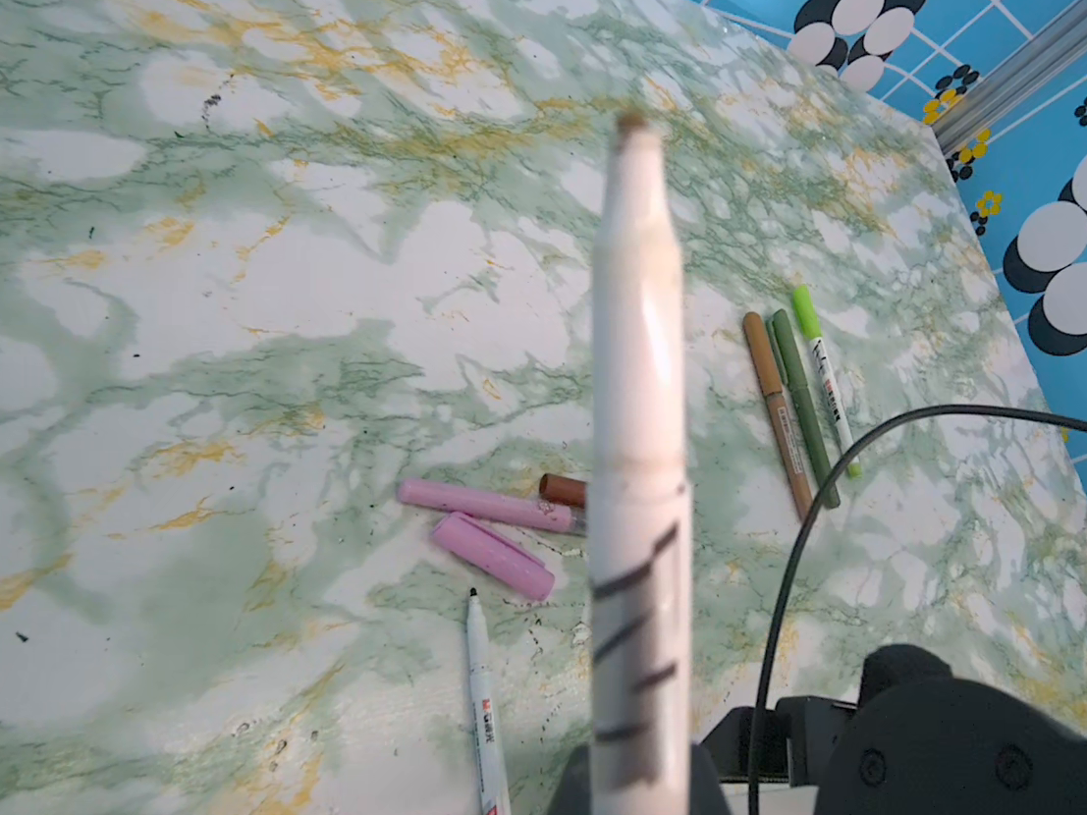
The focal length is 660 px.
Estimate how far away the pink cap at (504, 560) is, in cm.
29.2
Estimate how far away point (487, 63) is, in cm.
42.1
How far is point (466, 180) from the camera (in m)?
0.375
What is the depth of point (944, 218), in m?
0.753
